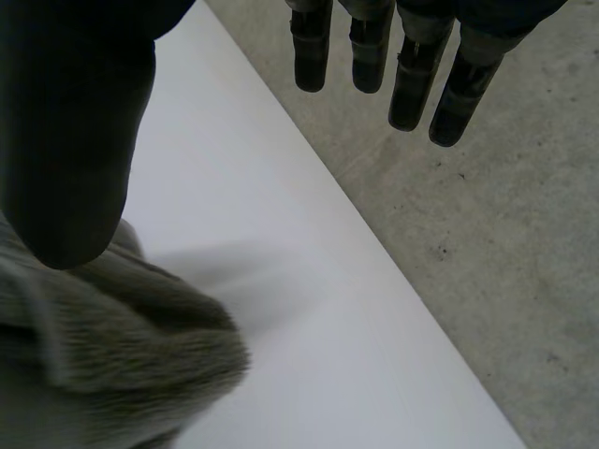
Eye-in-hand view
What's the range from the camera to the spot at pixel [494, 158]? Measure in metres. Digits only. 0.527
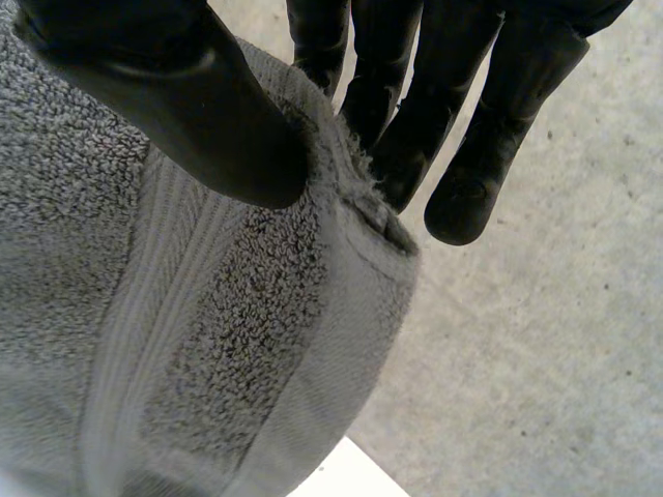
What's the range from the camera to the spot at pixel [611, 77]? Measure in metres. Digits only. 0.609
